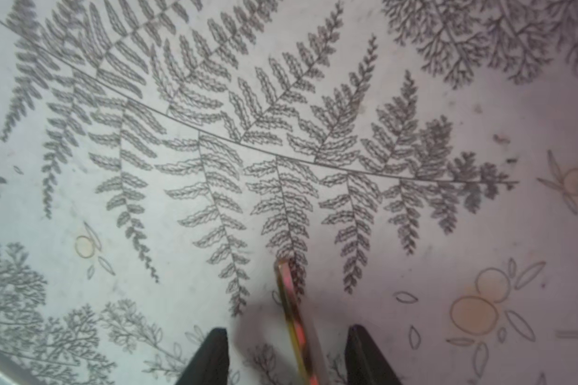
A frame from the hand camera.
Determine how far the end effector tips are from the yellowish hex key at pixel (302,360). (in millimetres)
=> around 9 mm
